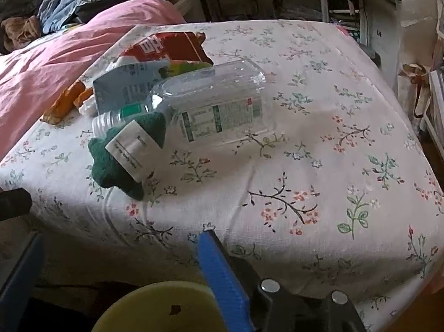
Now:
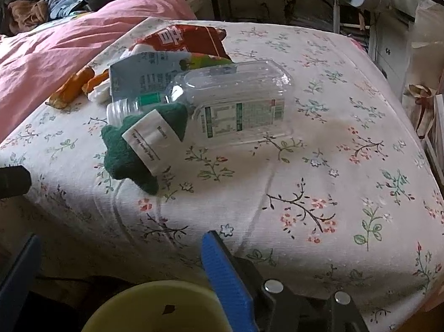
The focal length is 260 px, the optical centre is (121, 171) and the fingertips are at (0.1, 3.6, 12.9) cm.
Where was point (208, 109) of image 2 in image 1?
[185, 115]
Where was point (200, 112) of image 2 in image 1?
[178, 118]
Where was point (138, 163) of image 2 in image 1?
[122, 172]
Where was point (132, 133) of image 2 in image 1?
[115, 144]
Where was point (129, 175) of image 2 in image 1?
[116, 183]
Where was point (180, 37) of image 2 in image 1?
[161, 45]
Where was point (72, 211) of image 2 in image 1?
[70, 220]
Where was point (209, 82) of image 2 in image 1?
[185, 88]
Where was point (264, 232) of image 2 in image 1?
[244, 228]
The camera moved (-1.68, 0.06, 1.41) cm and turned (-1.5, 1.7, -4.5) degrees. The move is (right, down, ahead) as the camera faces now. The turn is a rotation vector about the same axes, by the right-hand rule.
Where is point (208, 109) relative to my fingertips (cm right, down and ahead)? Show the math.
Match in image 1: (185, 115)
Lens distortion: too large to triangulate
Depth ≈ 18.4 cm
Right of the camera ≈ 6.5 cm
Down from the camera ≈ -4.7 cm
Offset = (right, down, depth) − fingertips = (6.5, -4.7, 18.4) − (0.1, 3.6, 12.9) = (6.4, -8.3, 5.5) cm
Between the fingers? no
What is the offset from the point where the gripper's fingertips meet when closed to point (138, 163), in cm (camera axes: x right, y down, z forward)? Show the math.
Match in image 1: (122, 172)
Lens distortion: small
Without the rotation = (122, 172) rotated by (1.5, -1.7, 4.5) degrees = (114, 165)
Shift in x = 114 − 138 = -24 px
Pixels from centre = 114 − 121 = -7 px
Depth = (focal length × move right − pixels from centre × move ahead) / shift = (260 × (-1.68) − (-7) × 1.41) / (-24) = (-436.8 − (-9.87)) / (-24) = -426.93 / (-24) = 17.8 cm
Right of the camera = (x − centre x) × depth / focal length = (138 − 121) × 17.8 / 260 = 1.2 cm
Down from the camera = (y − centre y) × depth / focal length = (163 − 171) × 17.8 / 260 = -0.5 cm
Offset = (right, down, depth) − fingertips = (1.2, -0.5, 17.8) − (0.1, 3.6, 12.9) = (1.1, -4.1, 4.9) cm
Between the fingers? no
